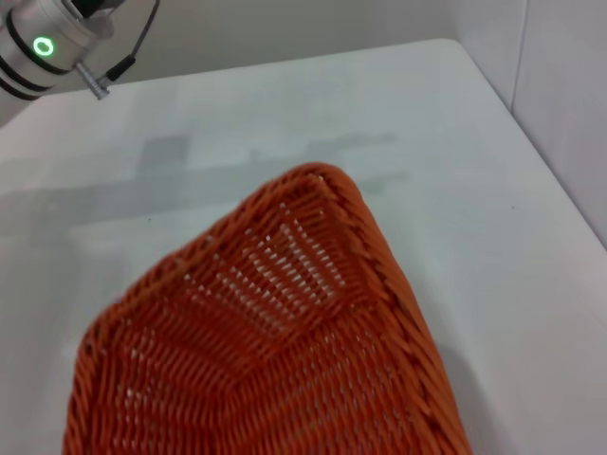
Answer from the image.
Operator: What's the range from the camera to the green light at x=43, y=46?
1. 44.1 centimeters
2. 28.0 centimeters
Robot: 1
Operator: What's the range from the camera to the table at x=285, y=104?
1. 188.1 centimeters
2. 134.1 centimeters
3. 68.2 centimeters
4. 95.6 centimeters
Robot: 3
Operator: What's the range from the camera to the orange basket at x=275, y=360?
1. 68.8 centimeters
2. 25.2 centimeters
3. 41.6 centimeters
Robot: 3
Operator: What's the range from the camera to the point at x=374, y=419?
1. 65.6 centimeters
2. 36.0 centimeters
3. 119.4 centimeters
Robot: 2
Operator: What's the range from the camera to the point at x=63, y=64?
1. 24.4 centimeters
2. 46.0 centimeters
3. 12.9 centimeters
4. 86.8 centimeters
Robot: 2
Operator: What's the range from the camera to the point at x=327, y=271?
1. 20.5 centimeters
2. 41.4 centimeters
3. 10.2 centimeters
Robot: 2
